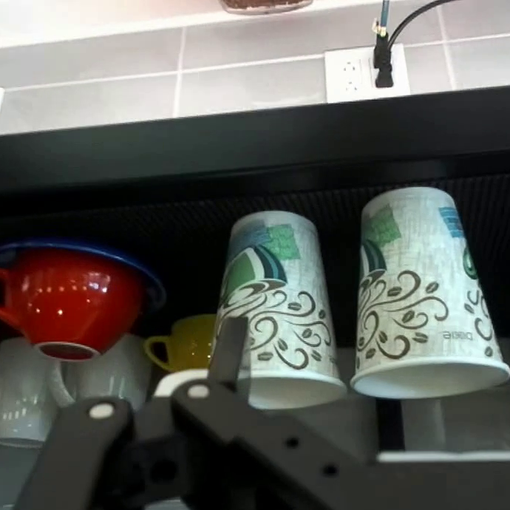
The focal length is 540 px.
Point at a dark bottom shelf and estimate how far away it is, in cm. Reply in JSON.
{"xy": [293, 140], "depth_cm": 31.8}
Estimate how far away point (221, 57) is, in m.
0.81
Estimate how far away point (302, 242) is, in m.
0.34
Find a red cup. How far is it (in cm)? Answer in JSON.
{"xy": [79, 299], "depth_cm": 36.8}
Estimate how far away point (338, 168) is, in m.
0.31
